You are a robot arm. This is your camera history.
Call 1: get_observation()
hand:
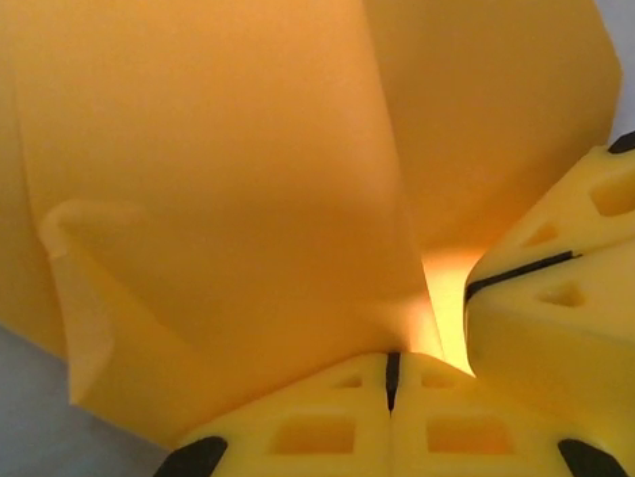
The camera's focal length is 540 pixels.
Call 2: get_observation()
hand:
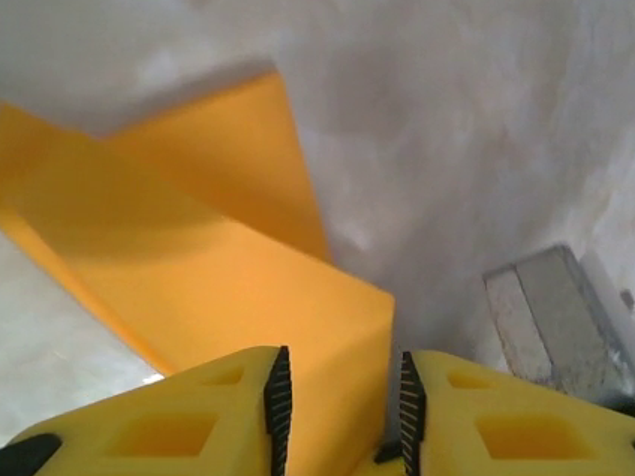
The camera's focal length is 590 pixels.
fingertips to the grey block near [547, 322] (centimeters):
5.7
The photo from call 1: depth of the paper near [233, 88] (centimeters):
6.4
